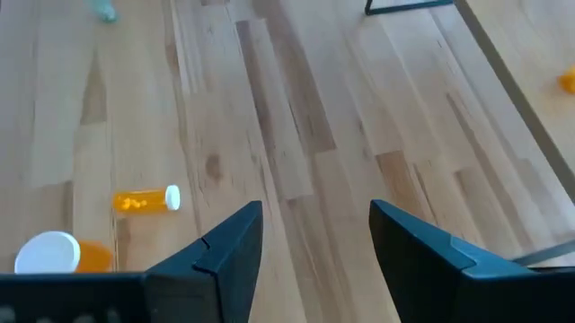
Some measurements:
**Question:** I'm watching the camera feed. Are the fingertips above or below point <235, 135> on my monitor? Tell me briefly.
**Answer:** The fingertips appear below point <235, 135> in the photo.

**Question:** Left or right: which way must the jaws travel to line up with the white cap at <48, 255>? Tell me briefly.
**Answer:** The answer is left.

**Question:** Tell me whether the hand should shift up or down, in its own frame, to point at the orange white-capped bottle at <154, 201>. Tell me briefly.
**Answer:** It's down.

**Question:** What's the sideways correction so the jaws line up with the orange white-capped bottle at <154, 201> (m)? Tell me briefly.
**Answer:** Maybe 0.159 m to the left.

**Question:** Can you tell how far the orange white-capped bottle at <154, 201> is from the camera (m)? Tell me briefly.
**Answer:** The orange white-capped bottle at <154, 201> sits about 0.307 m away.

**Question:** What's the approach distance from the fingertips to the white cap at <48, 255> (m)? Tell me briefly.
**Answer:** It's 0.097 m.

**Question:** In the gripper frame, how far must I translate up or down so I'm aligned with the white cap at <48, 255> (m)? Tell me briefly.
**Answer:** Moving 0.098 m down aligns it.

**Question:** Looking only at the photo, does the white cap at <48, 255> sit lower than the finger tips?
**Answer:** Yes.

